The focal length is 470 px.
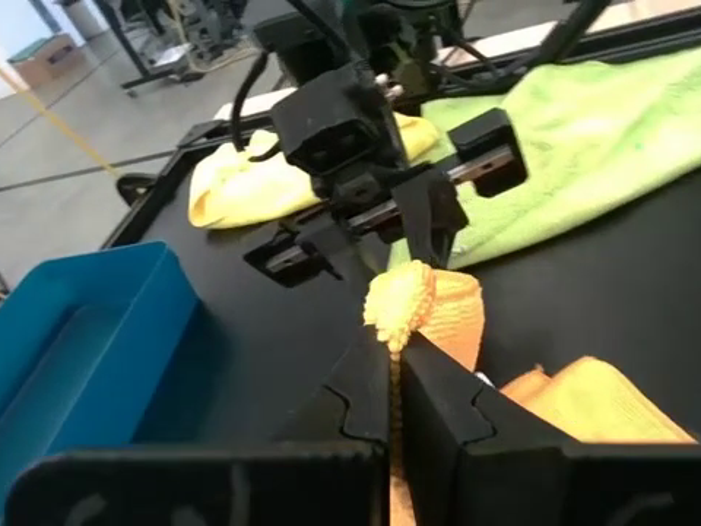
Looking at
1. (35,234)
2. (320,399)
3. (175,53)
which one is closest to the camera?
(320,399)

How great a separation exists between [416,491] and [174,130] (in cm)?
370.3

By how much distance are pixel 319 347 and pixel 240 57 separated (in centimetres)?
427.1

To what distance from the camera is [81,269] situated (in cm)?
48.7

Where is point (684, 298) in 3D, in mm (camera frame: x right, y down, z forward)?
(210, 23, 296)

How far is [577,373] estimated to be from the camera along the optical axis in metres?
0.277

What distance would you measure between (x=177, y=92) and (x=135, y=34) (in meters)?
1.361

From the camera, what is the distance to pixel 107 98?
4679 millimetres

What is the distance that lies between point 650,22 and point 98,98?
535.2 centimetres

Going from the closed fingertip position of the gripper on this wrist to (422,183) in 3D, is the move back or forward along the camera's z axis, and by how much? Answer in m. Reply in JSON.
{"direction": "forward", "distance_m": 0.157}

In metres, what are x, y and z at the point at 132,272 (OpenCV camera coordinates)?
(-0.219, 0.010, 0.470)

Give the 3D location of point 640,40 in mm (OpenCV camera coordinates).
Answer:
(312, -240, 509)

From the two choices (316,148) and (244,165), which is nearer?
(316,148)

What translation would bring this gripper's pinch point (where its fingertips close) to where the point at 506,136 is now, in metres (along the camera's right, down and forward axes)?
(0.075, -0.089, 0.147)

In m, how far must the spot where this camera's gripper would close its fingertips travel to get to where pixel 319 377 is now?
0.254

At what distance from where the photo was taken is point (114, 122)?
4.058 m

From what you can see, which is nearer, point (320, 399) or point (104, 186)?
point (320, 399)

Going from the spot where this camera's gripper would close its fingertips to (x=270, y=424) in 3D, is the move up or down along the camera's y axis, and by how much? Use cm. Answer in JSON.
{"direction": "down", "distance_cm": 9.6}

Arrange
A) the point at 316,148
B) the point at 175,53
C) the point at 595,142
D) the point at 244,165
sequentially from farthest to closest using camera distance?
the point at 175,53
the point at 244,165
the point at 595,142
the point at 316,148

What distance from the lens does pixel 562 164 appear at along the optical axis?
1.348ft

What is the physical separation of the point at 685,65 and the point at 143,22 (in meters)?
5.309

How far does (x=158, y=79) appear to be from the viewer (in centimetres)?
444.8

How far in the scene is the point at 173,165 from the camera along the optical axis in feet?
2.280

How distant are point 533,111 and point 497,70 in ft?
0.312

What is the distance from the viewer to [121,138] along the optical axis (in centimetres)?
369.5

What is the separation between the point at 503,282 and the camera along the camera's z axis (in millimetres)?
355

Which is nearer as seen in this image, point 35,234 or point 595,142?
point 595,142
